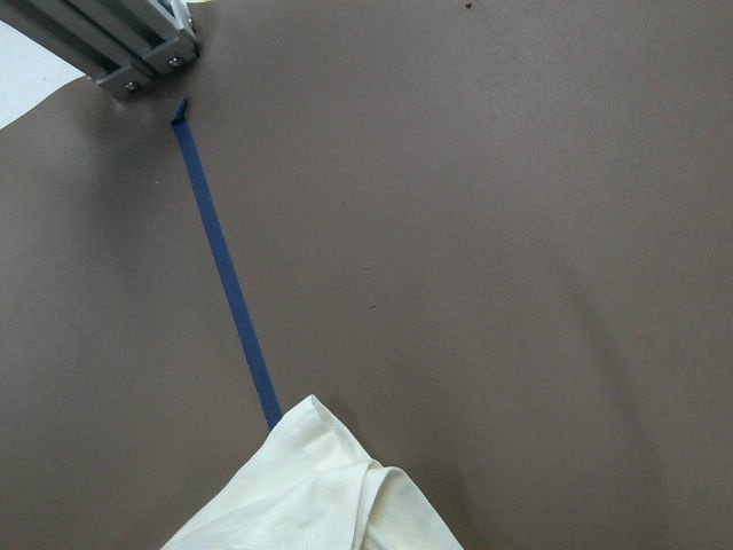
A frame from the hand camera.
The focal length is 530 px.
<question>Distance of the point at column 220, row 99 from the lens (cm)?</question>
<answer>32.8</answer>
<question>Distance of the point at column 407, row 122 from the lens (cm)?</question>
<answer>29.8</answer>
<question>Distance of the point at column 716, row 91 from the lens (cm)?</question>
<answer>26.0</answer>
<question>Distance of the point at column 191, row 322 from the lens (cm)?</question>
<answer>31.5</answer>
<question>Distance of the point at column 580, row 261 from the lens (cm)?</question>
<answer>26.7</answer>
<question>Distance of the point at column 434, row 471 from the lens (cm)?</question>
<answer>27.1</answer>
